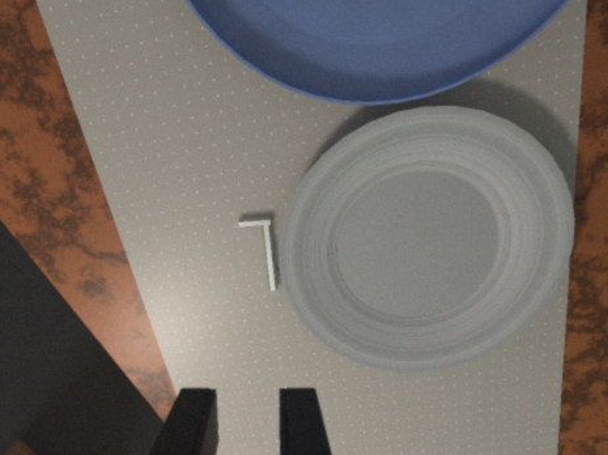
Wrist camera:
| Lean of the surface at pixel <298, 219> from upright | 72° |
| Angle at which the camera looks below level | 71° |
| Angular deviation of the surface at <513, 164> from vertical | 72° |
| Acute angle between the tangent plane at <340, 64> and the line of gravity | 73° |
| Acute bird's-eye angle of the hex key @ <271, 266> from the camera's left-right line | 86° |
